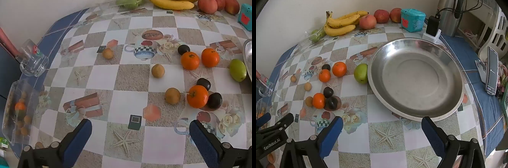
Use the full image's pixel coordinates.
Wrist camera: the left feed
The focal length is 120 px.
How far would I have to move to get from the orange at pixel (197, 96) to the brown longan at pixel (172, 95) in a straight line? No need to be exact. Say it as you would aloud.
=> Forty millimetres
i wonder if the brown longan at pixel (172, 95) is wider than 15 millimetres
Return a boolean.
=> True
So how far away from us is the orange at pixel (197, 96) in this picture? No need to be exact. Say it as you would aloud.
=> One hundred sixty-two millimetres
Checking: how far is the brown longan at pixel (172, 95) from my camera right now? No need to be exact. Say it as you would aloud.
=> One hundred eighty-one millimetres
